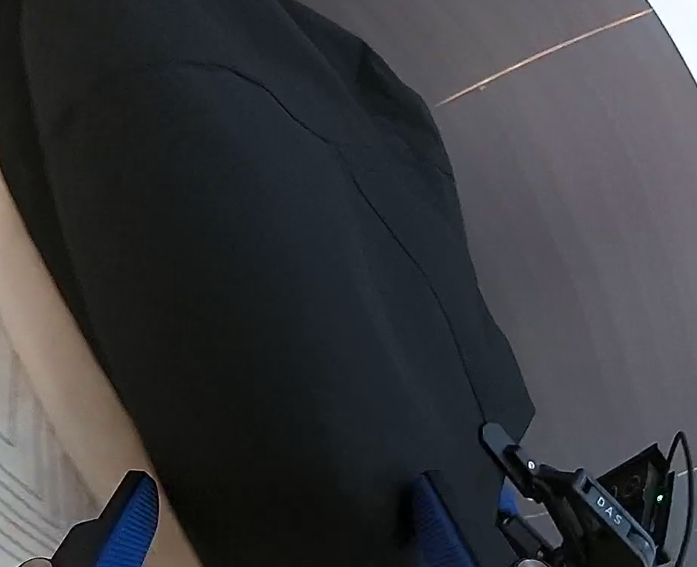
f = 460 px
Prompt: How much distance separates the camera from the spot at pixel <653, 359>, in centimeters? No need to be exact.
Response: 96 centimeters

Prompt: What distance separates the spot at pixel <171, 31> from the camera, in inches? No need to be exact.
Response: 5 inches

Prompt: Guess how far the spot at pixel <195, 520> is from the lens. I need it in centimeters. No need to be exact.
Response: 11 centimeters

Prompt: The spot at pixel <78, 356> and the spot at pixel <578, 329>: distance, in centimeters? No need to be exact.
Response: 112 centimeters

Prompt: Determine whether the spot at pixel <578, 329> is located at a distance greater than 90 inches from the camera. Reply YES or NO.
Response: NO

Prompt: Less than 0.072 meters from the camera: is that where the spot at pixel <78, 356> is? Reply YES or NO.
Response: NO

